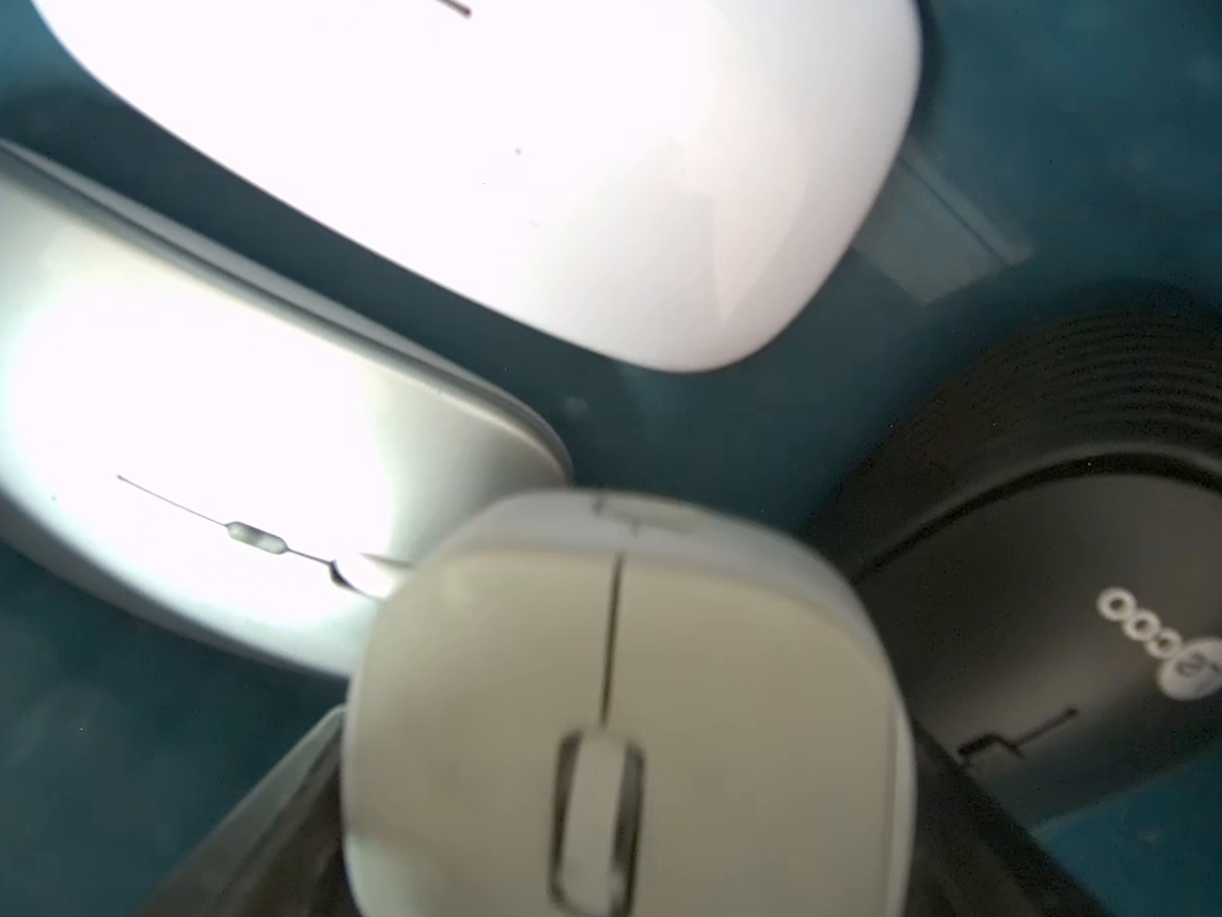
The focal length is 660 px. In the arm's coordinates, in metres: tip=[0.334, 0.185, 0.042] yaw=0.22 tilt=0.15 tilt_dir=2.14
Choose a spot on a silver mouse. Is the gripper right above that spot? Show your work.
Silver mouse: pixel (123, 395)
Going straight down, the gripper lands at: (628, 727)
Gap right in the image ≈ -0.069 m
Gap up in the image ≈ 0.046 m
Image right, in the arm's axes = (cos(yaw), sin(yaw)) = (cos(0.22), sin(0.22)) = (0.976, 0.218)
Image up, in the arm's axes = (-sin(yaw), cos(yaw)) = (-0.218, 0.976)
Move = gap right × image right + gap up × image up = -0.069 × (0.976, 0.218) + 0.046 × (-0.218, 0.976) = (-0.077, 0.030) m
Goal = tip + move = (0.334, 0.185) + (-0.077, 0.030) = (0.257, 0.215) m
Length of the move = √((-0.077)² + 0.030²) = 0.083 m
Lined up (within 0.02 m)? 0.083 ≥ 0.02, so no
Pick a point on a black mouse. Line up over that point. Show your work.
Black mouse: pixel (1100, 601)
Going straight down, the gripper lands at: (628, 727)
Gap right in the image ≈ 0.059 m
Gap up in the image ≈ 0.025 m
Image right, in the arm's axes = (cos(yaw), sin(yaw)) = (cos(0.22), sin(0.22)) = (0.976, 0.218)
Image up, in the arm's axes = (-sin(yaw), cos(yaw)) = (-0.218, 0.976)
Move = gap right × image right + gap up × image up = 0.059 × (0.976, 0.218) + 0.025 × (-0.218, 0.976) = (0.052, 0.037) m
Goal = tip + move = (0.334, 0.185) + (0.052, 0.037) = (0.386, 0.222) m
Length of the move = √(0.052² + 0.037²) = 0.064 m
Lined up before moving (within 0.02 m)? 0.064 ≥ 0.02, so no
